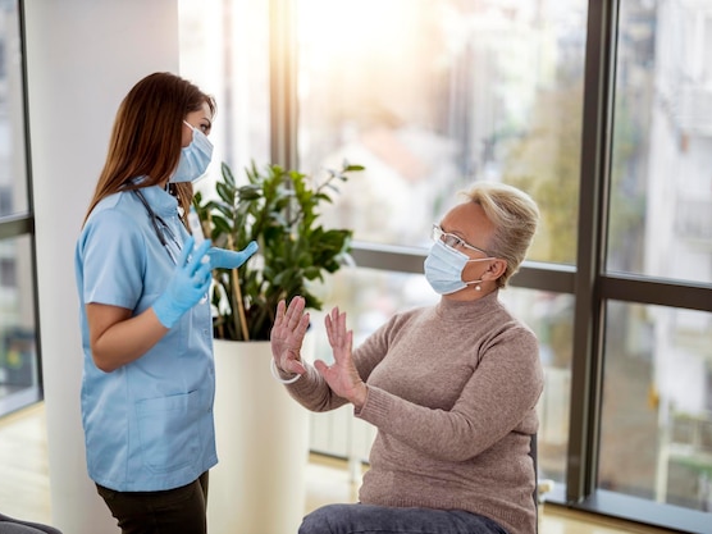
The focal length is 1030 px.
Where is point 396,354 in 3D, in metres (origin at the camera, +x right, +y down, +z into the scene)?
(0.10, 0.21, 2.46)

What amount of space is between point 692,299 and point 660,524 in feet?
2.58

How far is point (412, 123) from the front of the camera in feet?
12.5

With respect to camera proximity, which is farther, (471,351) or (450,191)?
(450,191)

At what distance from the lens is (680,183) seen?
3370 millimetres

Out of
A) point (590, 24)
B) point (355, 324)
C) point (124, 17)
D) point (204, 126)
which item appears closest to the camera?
point (204, 126)

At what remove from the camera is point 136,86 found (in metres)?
2.19

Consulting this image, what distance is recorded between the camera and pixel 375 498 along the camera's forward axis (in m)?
2.37

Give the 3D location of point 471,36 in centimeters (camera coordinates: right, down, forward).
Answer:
(41, -81, 362)

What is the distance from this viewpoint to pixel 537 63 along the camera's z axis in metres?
3.52

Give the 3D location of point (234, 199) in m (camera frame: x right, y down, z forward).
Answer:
(-0.39, -0.22, 3.30)

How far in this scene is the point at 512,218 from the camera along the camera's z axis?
2.37 m

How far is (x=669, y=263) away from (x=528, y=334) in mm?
1290

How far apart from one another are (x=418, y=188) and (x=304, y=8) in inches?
32.6

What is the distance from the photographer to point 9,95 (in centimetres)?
434

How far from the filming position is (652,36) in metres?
3.33

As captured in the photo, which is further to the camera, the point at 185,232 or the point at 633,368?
the point at 633,368

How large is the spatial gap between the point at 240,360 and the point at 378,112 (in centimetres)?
122

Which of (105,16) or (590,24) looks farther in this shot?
(590,24)

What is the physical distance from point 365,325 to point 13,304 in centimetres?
163

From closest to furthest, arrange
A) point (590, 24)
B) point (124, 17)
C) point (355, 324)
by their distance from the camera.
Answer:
point (124, 17) < point (590, 24) < point (355, 324)

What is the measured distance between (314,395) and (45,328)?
0.88m

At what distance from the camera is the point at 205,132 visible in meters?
2.29
